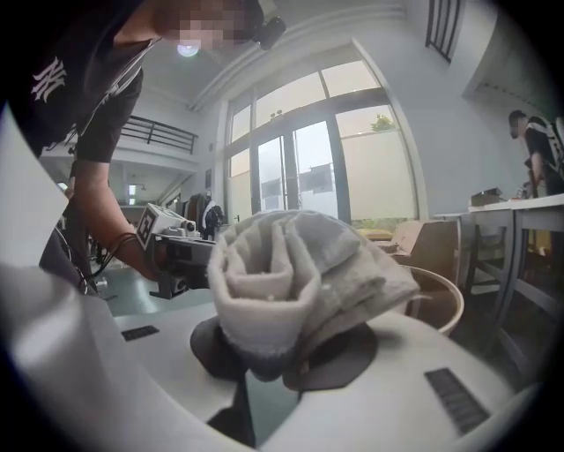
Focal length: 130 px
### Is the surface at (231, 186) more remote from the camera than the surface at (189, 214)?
Yes.

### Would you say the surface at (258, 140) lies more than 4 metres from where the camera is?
No.

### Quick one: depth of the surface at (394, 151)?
Around 1.40 metres.

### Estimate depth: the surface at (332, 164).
Around 1.85 metres.

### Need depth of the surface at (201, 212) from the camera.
Around 2.42 metres.

